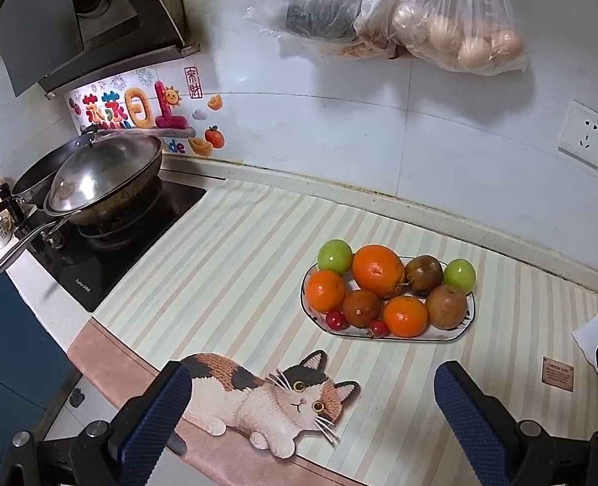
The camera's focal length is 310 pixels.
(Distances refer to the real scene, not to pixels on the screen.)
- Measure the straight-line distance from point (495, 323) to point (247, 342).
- ~40.5 cm
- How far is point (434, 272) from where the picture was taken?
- ~43.5 cm
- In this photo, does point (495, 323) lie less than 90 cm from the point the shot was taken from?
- yes
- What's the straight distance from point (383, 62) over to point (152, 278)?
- ~56.8 cm
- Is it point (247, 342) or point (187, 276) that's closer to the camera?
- point (247, 342)
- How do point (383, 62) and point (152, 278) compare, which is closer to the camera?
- point (383, 62)
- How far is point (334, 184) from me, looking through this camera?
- ~64.4 cm
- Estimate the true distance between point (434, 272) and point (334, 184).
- ~29.8 cm
